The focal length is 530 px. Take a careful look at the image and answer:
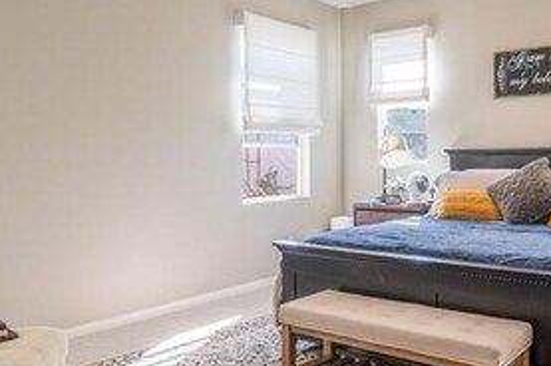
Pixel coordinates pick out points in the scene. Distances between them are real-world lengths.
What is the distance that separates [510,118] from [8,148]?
3.76 m

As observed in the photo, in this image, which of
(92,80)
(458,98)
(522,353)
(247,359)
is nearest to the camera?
(522,353)

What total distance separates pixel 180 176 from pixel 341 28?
254 cm

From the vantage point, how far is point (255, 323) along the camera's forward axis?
378cm

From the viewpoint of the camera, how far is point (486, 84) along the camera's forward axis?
14.8ft

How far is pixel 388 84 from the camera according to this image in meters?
5.18

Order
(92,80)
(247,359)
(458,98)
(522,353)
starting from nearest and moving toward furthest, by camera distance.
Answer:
(522,353) → (247,359) → (92,80) → (458,98)

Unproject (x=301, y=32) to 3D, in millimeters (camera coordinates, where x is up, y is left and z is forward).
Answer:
(1465, -291, 5107)

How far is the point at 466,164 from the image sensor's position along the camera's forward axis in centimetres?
454

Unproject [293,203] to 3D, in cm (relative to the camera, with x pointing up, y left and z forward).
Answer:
(-20, -22, 522)

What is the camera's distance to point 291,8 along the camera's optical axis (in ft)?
16.8

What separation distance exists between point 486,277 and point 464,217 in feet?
4.59

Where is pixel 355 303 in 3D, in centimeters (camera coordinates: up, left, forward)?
(-59, -41, 257)

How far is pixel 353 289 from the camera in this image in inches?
113

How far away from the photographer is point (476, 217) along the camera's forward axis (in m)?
3.60

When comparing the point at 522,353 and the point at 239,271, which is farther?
the point at 239,271

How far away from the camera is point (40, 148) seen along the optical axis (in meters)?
3.61

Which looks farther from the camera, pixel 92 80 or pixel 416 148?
pixel 416 148

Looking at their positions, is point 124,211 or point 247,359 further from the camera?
point 124,211

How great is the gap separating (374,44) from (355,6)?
54 cm

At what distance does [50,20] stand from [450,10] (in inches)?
130

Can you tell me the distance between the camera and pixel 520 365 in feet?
6.89

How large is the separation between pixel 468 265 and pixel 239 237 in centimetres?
265
